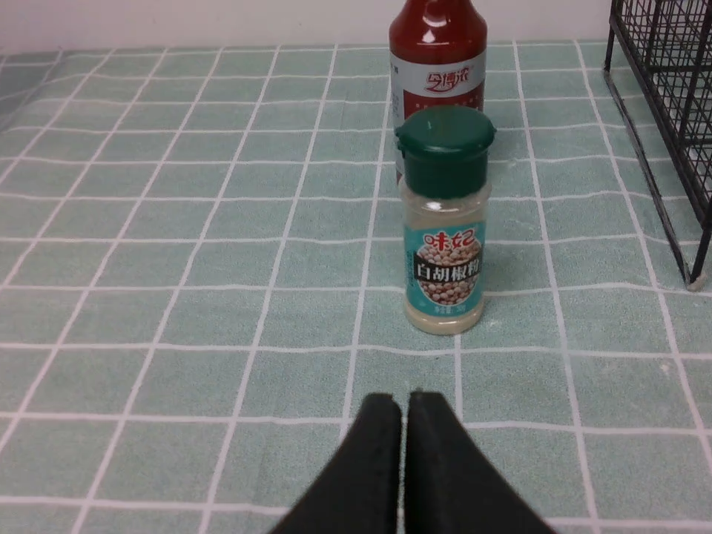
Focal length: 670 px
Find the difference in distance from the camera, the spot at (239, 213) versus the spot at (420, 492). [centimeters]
31
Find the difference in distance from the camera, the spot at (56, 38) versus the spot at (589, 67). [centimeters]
10
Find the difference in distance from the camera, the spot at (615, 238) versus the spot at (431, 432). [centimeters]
25
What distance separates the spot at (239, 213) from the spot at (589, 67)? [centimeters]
29
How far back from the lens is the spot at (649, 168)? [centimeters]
39
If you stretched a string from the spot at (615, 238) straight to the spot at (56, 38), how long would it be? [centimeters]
51
